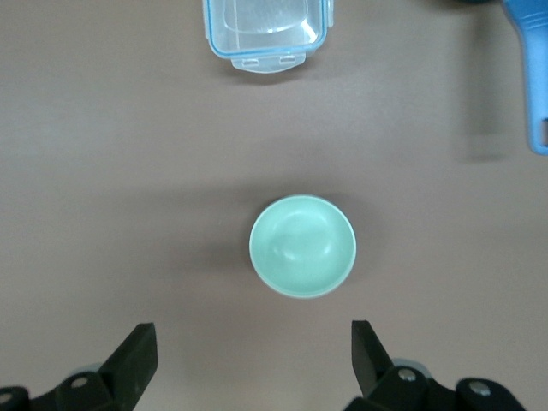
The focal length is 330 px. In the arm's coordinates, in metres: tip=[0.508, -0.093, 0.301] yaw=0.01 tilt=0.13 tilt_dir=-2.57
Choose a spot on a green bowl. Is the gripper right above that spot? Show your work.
Green bowl: pixel (303, 240)
Where the gripper would land: (289, 212)
Offset right in the image ≈ 0.020 m
Offset up in the image ≈ -0.040 m
Image right, in the arm's axes = (cos(yaw), sin(yaw)) = (cos(0.01), sin(0.01)) = (1.000, 0.010)
Image up, in the arm's axes = (-sin(yaw), cos(yaw)) = (-0.010, 1.000)
Move = offset right · image right + offset up · image up = 0.020 · (1.000, 0.010) + (-0.040) · (-0.010, 1.000) = (0.020, -0.040) m
Target = tip + move = (0.508, -0.093) + (0.020, -0.040) = (0.528, -0.133) m
Length of the move = √(0.020² + (-0.040)²) = 0.045 m
Lined up (within 0.02 m)? 0.045 ≥ 0.02, so no
